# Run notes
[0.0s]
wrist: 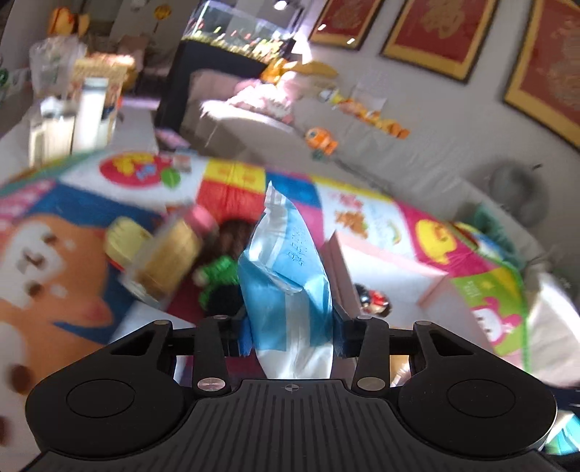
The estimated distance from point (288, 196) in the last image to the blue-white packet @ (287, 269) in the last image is 31.8 cm.
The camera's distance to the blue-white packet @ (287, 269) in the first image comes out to 11.6 cm.
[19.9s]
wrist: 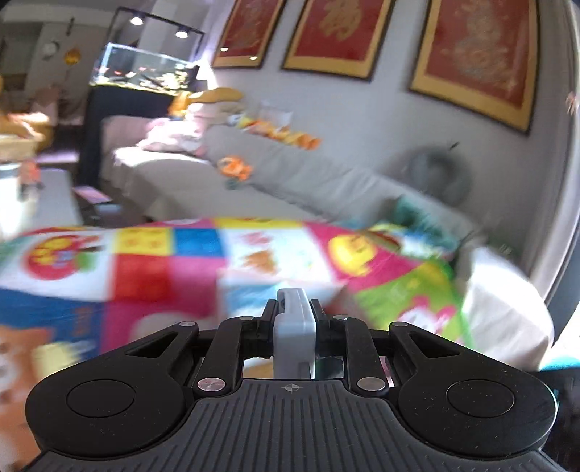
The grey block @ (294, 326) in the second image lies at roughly 9.7 cm from the camera.
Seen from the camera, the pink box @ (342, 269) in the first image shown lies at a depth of 24.3 cm.
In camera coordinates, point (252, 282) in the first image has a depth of 11.3 cm.
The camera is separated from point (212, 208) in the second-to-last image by 34.2 cm.
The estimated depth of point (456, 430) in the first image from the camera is 4.0 cm.
